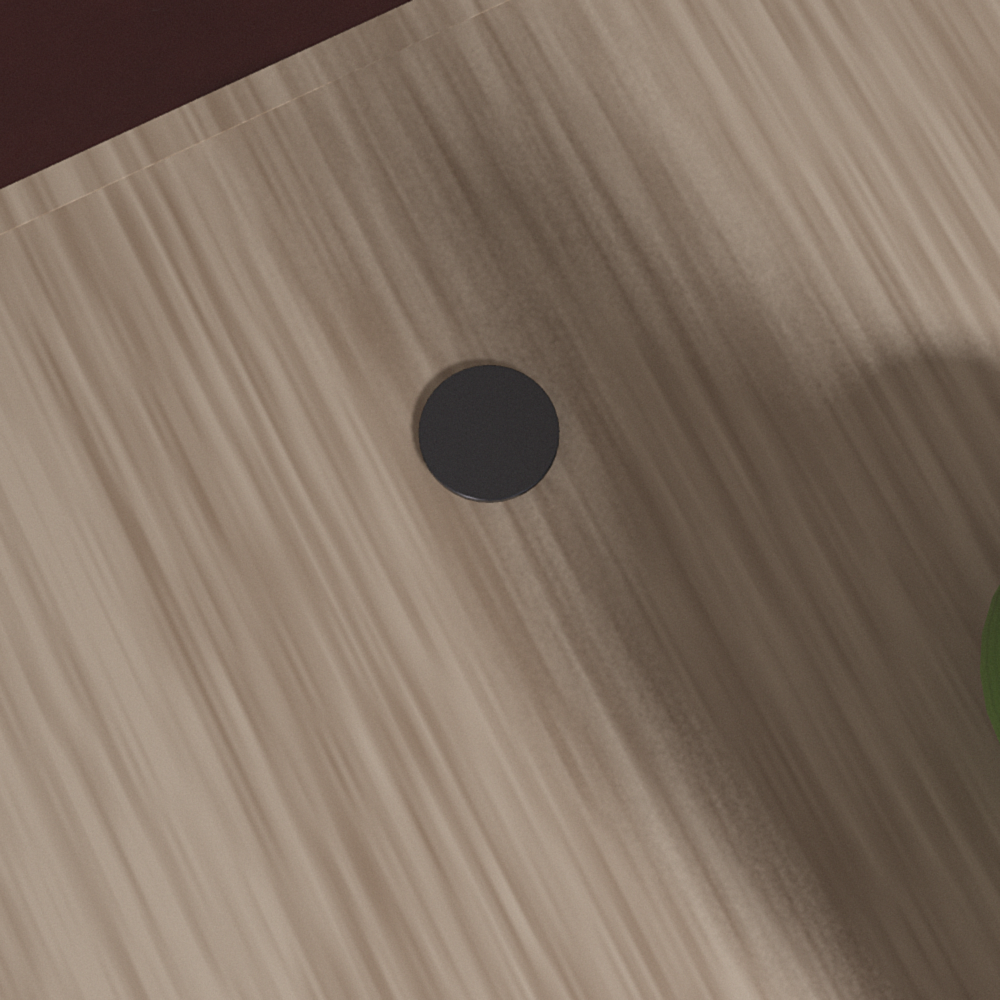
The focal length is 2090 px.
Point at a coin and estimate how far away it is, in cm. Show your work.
Pixel: (489, 433)
Opposite edges: (418, 434), (559, 434)
Size in pixels = 559 - 418 = 141 px
True size ≈ 2.5 cm
Distance from the camera = focal length × true size / size in pixels = 2090 × 2.5 / 141 = 37.1 cm
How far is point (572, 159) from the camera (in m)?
0.389
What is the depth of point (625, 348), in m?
0.380
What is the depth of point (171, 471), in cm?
37.5
